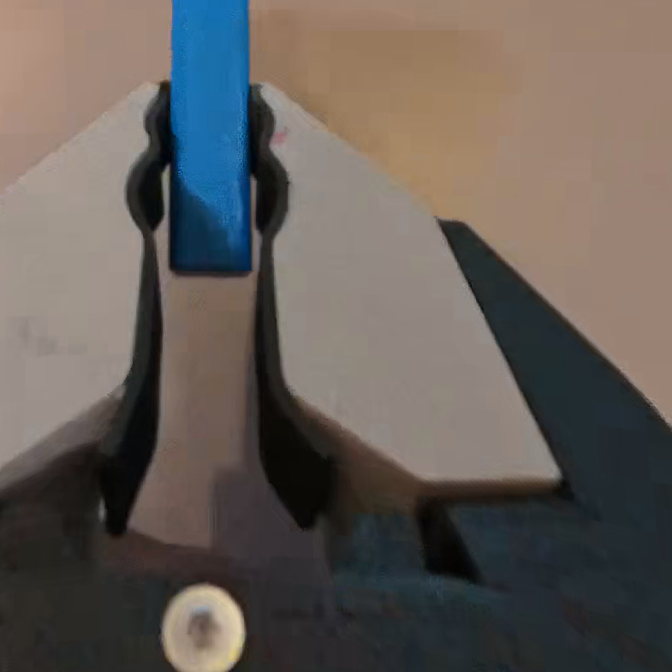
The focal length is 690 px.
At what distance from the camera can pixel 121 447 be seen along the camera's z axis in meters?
0.074

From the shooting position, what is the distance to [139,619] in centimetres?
5.6

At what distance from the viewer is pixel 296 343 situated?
0.080m

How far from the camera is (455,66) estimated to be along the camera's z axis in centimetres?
18.4

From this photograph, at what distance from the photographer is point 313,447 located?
75mm

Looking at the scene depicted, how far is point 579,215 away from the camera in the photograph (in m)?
0.167
